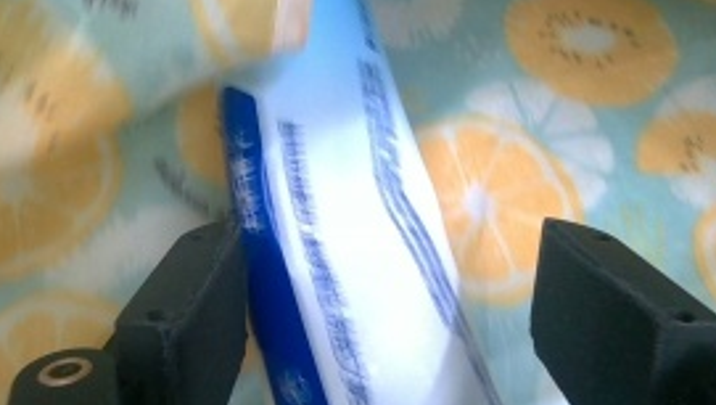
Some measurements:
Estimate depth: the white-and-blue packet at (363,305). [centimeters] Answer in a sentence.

Looking through the camera, the white-and-blue packet at (363,305) is about 8.5 cm away.

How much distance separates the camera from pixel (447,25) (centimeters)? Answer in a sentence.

Measured from the camera, pixel (447,25) is 17.0 cm away.

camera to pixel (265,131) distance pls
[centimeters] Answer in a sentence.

The camera sees pixel (265,131) at a depth of 9.7 cm.

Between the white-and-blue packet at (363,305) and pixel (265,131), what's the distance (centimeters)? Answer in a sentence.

The segment joining the white-and-blue packet at (363,305) and pixel (265,131) has a length of 3.4 cm.

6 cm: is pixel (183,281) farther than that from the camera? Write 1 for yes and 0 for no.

1

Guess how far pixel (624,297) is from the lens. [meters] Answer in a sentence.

Pixel (624,297) lies at roughly 0.076 m from the camera.

